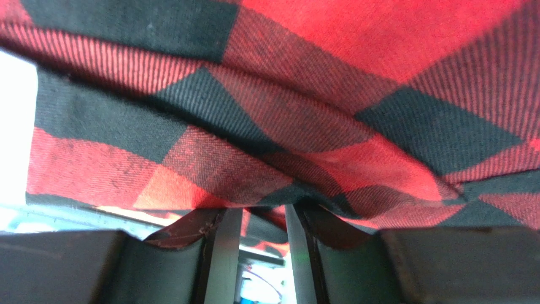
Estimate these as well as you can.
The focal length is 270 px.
the spot at pixel <419, 275> depth: 3.0 centimetres
more remote of the spot at pixel <85, 271> and the spot at pixel <319, 217>: the spot at pixel <319, 217>
the spot at pixel <233, 178> z distance from camera: 9.6 centimetres
